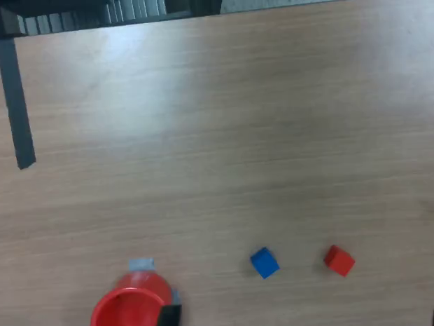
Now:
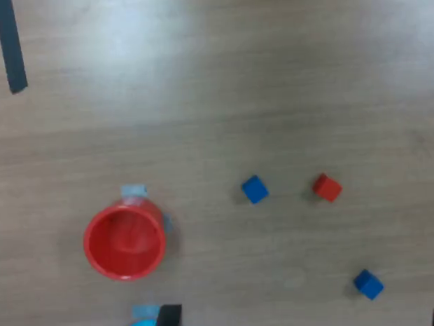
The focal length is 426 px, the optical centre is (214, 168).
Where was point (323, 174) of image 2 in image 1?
[334, 246]
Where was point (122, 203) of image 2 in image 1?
[129, 282]
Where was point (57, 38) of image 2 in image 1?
[66, 115]
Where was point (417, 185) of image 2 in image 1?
[431, 256]
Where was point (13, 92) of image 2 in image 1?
[21, 168]
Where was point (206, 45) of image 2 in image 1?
[214, 119]
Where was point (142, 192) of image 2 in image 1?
[150, 265]
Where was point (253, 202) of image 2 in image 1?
[264, 276]
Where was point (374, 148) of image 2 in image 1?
[386, 219]
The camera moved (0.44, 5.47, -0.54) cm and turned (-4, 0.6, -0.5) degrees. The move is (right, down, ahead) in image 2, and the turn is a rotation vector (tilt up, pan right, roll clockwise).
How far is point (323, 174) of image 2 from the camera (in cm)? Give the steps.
In image 1: (334, 246)
Lens distortion: small
With the camera's turn undone = (334, 246) rotated by (4, -0.6, 0.5) degrees = (327, 216)
Disparity in y = 216 - 174 = 42 px
Pixels from centre = 216 - 168 = 48 px
Depth = (focal length × move down - pixels from centre × move ahead) / disparity = (426 × 5.47 - 48 × (-0.54)) / 42 = (2330.22 - (-25.92)) / 42 = 2356.14 / 42 = 56.1 cm
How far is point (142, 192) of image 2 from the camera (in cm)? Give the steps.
In image 1: (150, 265)
Lens distortion: small
With the camera's turn undone = (150, 265) rotated by (4, -0.6, 0.5) degrees = (146, 234)
Disparity in y = 234 - 192 = 42 px
Pixels from centre = 234 - 168 = 66 px
Depth = (focal length × move down - pixels from centre × move ahead) / disparity = (426 × 5.47 - 66 × (-0.54)) / 42 = (2330.22 - (-35.64)) / 42 = 2365.86 / 42 = 56.3 cm
